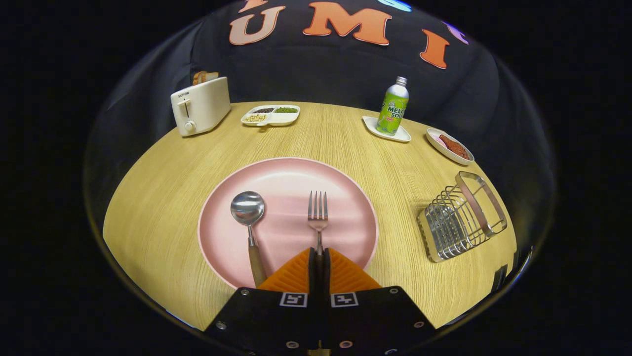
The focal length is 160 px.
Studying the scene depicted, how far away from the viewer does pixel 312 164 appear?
0.229 m

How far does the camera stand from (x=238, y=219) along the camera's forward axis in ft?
0.539

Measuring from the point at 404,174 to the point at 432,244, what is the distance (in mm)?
166

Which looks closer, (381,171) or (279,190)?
(279,190)

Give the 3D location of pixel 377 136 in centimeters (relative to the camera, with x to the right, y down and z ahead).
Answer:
(14.8, -14.1, 38.1)

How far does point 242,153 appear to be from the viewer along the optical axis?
27.6 centimetres

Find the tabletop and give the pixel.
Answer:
(163, 198)

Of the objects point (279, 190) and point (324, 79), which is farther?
point (324, 79)

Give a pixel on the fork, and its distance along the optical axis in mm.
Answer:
(318,213), 183 mm

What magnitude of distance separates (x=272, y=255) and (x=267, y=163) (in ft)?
0.469

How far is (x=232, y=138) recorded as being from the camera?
314 mm

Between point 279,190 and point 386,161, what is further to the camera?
point 386,161

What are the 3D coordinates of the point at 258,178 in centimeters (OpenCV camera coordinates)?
(-8.7, -1.0, 21.8)

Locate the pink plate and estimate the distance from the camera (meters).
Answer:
[289,178], 0.227 meters

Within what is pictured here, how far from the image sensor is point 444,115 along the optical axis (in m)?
0.543

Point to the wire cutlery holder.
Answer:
(461, 217)

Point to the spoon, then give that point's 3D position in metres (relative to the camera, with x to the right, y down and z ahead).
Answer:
[248, 217], at (-0.081, 0.043, 0.168)

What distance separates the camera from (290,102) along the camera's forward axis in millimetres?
530

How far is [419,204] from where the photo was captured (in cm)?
22.3

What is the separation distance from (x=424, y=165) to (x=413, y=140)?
13.6cm

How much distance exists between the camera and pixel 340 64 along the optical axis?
0.455 metres

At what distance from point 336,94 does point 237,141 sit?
0.482 metres
